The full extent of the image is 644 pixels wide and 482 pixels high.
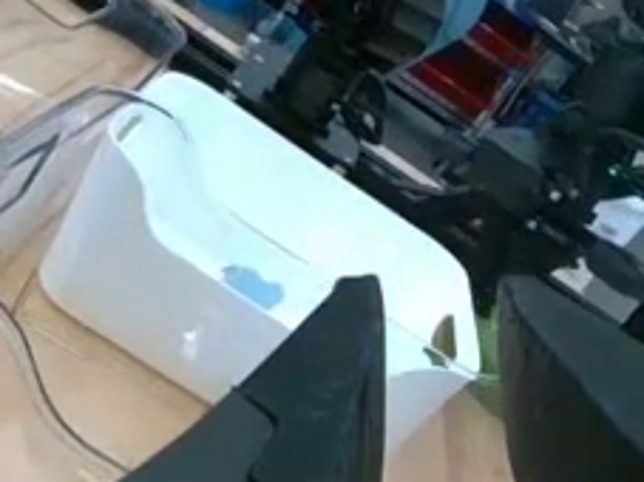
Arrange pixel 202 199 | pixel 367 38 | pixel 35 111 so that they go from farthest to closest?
1. pixel 367 38
2. pixel 35 111
3. pixel 202 199

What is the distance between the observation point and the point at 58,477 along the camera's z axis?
0.333m

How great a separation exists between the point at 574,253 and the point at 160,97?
29.5cm

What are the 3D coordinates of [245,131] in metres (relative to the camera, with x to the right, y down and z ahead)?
(-0.042, -0.062, 0.512)

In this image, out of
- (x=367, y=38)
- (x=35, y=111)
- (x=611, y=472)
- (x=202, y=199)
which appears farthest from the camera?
(x=367, y=38)

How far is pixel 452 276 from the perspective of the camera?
516 millimetres

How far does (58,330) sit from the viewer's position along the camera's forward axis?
0.402 metres

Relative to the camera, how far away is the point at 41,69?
0.616 meters

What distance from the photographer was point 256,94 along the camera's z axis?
31.29 inches

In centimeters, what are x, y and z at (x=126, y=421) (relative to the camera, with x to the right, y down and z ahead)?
(-7.9, 7.2, 38.3)

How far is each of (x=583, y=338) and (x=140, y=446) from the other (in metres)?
0.312

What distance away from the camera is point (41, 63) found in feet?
2.048

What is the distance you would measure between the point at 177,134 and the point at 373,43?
0.330 meters

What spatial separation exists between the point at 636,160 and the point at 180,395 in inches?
13.10

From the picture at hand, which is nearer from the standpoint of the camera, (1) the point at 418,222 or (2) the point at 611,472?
(2) the point at 611,472

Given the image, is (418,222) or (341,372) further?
(418,222)

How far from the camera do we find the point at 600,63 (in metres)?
0.586

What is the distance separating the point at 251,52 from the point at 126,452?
20.98 inches

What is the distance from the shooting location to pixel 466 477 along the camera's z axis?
51.1 centimetres

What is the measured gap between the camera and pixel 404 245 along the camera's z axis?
526 millimetres

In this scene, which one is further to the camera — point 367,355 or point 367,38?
point 367,38

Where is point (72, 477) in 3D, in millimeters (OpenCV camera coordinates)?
(-88, 83, 337)

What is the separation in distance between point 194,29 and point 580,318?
0.791 metres
